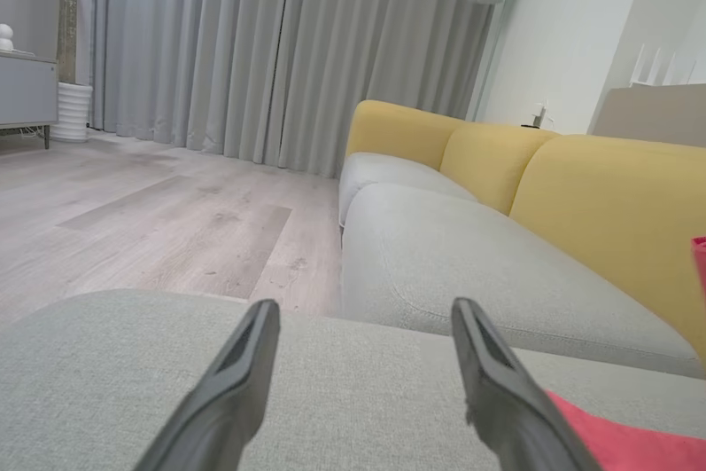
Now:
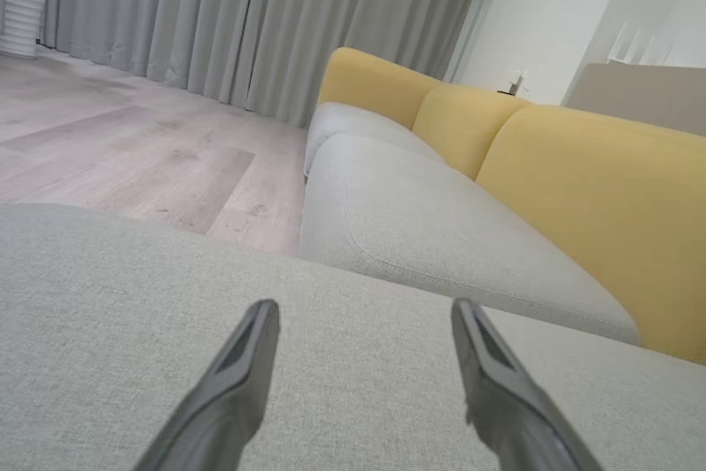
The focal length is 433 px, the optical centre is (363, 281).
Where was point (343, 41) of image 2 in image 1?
[365, 94]
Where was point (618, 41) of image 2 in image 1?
[639, 64]
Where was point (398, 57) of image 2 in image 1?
[419, 103]
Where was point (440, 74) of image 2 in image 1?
[462, 115]
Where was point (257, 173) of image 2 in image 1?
[294, 227]
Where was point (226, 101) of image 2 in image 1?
[260, 161]
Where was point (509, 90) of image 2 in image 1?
[533, 123]
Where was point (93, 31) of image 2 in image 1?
[136, 111]
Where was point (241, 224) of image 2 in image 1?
[284, 280]
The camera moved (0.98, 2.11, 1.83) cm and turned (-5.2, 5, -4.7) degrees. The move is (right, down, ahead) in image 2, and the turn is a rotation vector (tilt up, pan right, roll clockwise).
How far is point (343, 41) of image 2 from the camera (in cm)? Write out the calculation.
Same point in image 1: (365, 94)
Lens distortion: small
Corrected for the turn = (365, 94) rotated by (5.2, -5, 4.7) degrees = (344, 44)
Disparity in y = 44 - 41 = 3 px, too small to triangulate
Depth by eye ≈ 329.9 cm
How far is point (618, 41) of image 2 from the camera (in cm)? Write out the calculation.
Same point in image 1: (639, 64)
Lens distortion: too large to triangulate
Depth by eye ≈ 164.6 cm
